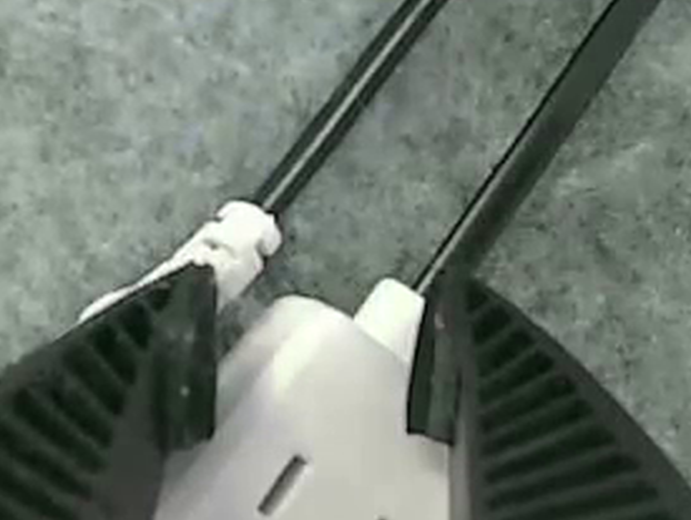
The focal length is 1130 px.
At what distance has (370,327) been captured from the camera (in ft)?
0.418

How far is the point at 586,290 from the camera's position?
0.151 m

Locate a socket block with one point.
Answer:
(287, 513)

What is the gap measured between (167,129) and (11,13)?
0.073ft

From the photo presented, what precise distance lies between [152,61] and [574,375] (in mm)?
60

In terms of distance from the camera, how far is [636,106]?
0.151 metres

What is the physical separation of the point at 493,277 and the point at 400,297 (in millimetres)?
21

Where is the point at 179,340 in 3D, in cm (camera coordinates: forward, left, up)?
(11.2, 1.6, -0.8)

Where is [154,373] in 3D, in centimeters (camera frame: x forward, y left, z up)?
(10.9, 1.8, -1.1)

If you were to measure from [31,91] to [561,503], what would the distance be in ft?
0.243

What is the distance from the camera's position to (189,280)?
0.391ft

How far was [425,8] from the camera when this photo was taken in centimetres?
14.0

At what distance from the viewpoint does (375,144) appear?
141 mm

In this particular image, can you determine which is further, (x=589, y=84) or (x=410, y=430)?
(x=589, y=84)

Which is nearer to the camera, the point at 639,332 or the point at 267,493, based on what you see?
the point at 267,493

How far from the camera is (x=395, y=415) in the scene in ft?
0.404

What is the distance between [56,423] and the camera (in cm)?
9.9
